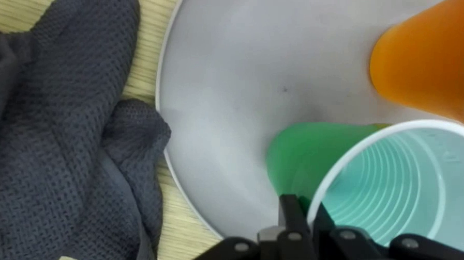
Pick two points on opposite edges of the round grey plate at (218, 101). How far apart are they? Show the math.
True size ≈ 20.5 cm
Edge pixels: (164, 117), (441, 117)
Size in pixels = 441 - 164 = 277 px
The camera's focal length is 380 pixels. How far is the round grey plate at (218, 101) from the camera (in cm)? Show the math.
Distance from the camera = focal length × true size / size in pixels = 380 × 20.5 / 277 = 28.1 cm
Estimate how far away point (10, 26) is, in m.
0.24
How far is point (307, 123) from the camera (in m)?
0.26
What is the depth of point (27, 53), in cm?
21.9
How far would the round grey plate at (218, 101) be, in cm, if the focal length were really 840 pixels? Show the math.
Distance from the camera = focal length × true size / size in pixels = 840 × 20.5 / 277 = 62.2 cm
